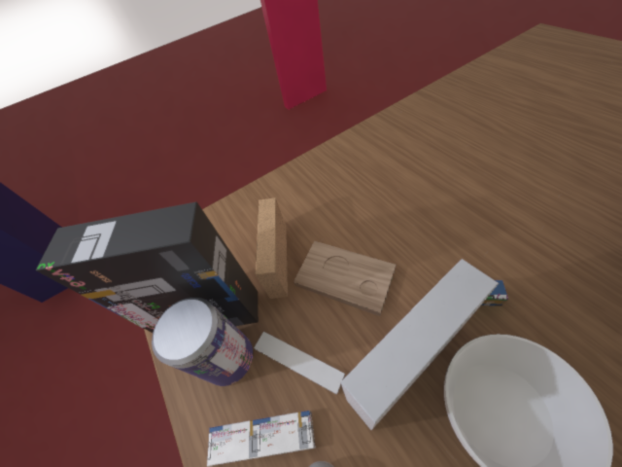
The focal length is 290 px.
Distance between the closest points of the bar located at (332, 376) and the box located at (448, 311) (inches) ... 0.5
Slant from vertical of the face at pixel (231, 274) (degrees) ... 0
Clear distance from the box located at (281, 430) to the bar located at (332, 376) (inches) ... 1.1
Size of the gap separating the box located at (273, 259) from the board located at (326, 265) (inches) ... 0.4
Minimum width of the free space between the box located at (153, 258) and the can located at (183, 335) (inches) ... 0.3
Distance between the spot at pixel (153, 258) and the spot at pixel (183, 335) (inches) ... 3.1
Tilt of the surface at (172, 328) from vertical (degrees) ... 90
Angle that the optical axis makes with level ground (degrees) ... 53
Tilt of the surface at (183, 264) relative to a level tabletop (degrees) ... 90
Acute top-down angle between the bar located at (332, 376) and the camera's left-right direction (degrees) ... 27
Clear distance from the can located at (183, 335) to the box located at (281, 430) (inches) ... 1.6
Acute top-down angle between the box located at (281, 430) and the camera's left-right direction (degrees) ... 8
